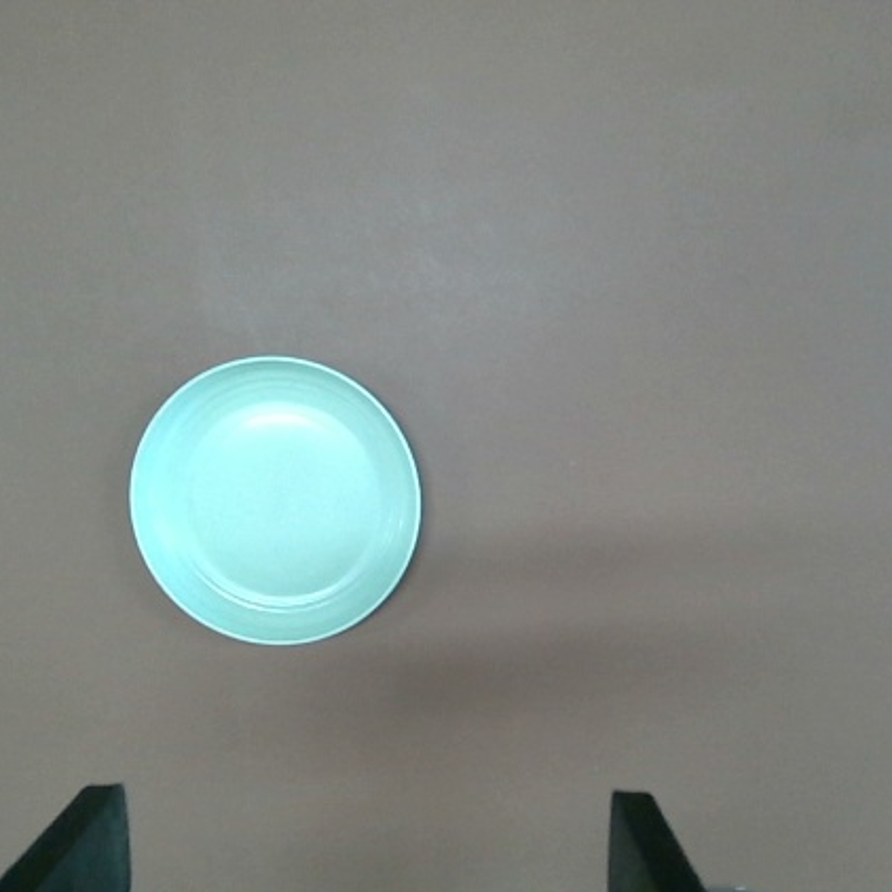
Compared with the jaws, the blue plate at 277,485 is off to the left.
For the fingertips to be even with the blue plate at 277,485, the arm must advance 42 cm.
